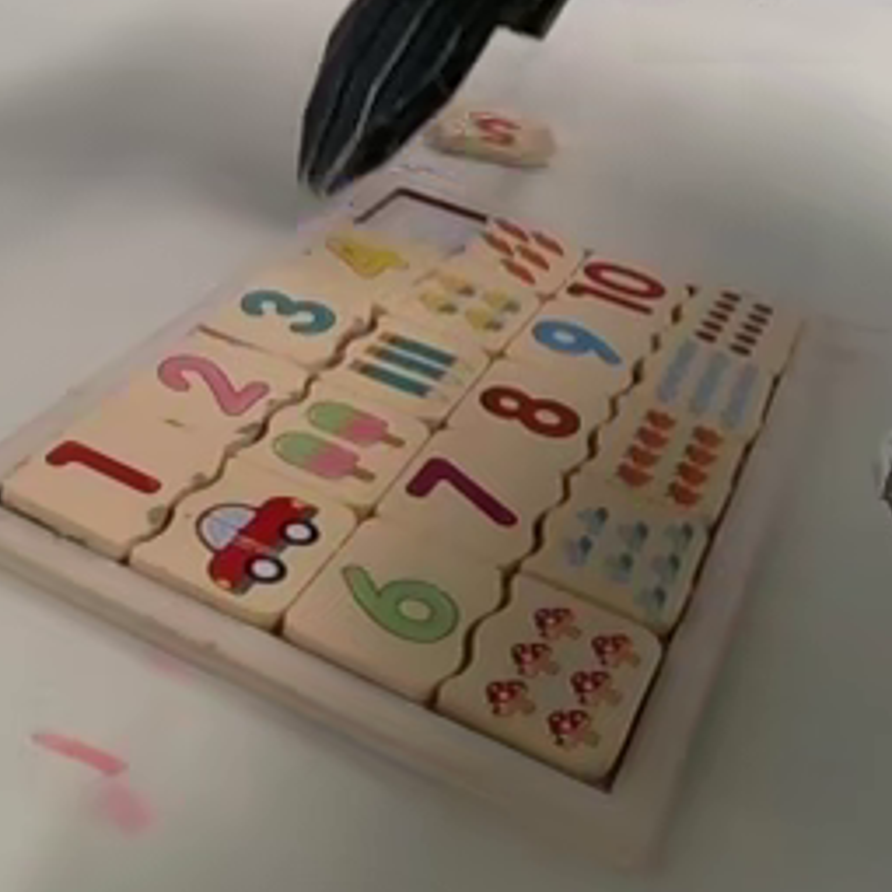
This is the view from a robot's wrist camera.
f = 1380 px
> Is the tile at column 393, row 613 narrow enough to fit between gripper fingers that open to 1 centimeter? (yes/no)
no
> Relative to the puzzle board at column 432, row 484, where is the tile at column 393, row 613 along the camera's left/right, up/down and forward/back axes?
left by 1.0 centimeters; down by 1.8 centimeters; back by 3.4 centimeters
